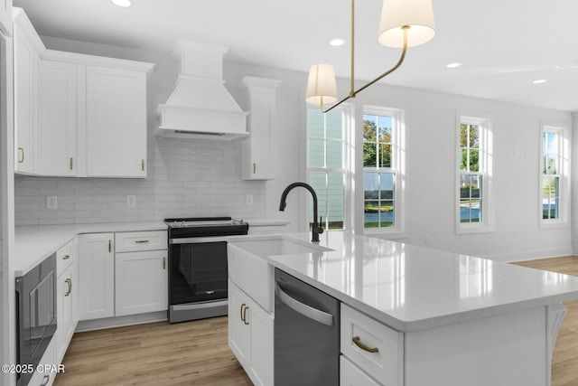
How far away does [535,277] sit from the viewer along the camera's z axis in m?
1.34

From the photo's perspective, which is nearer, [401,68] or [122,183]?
[122,183]

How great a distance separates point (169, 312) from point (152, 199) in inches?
47.7

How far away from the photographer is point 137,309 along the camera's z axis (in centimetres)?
336

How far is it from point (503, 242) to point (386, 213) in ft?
8.00

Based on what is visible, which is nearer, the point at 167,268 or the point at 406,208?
the point at 167,268

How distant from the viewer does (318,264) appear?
1.60m

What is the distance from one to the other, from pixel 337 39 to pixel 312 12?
2.07 ft

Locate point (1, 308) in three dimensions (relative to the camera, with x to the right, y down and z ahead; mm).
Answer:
(-1141, 459, 1485)

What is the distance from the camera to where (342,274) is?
4.60 ft

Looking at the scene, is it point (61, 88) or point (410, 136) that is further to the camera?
point (410, 136)

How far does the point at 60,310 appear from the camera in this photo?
2420mm

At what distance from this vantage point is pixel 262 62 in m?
4.36

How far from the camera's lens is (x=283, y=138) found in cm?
463

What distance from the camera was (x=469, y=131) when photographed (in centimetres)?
620

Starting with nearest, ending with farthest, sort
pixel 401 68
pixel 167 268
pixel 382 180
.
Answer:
pixel 167 268, pixel 401 68, pixel 382 180

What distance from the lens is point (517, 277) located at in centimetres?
133

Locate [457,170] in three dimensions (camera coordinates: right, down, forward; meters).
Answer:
(2.63, -0.35, 5.86)

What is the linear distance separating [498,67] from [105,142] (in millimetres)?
4507

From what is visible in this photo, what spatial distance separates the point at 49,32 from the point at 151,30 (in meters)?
0.99

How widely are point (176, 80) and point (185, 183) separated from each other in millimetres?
1084

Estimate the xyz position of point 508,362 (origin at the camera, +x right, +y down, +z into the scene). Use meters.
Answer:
(0.66, 0.51, 1.12)

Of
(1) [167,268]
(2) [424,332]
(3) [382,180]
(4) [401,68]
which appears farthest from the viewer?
(3) [382,180]
